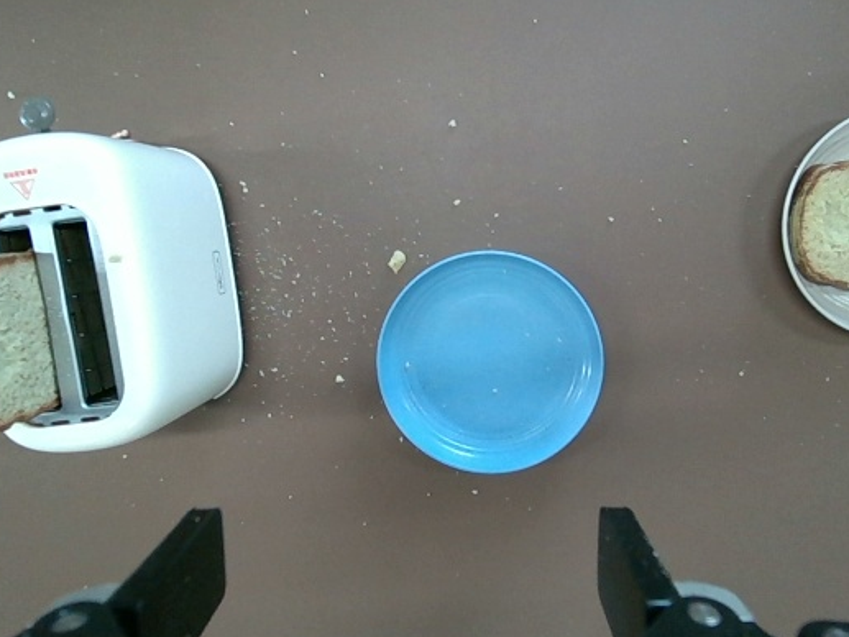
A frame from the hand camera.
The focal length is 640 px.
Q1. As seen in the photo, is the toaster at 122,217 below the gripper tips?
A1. No

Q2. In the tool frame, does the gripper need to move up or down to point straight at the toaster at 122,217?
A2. Up

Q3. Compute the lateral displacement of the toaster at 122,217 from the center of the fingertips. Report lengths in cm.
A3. Left 21.2 cm

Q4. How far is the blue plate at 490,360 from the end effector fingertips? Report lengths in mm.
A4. Approximately 411 mm

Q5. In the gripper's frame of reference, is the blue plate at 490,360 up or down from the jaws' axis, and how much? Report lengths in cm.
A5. Down 4.5 cm

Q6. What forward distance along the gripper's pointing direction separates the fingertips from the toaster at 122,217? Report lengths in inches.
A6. Approximately 10.5 in

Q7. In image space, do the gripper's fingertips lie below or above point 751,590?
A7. Above

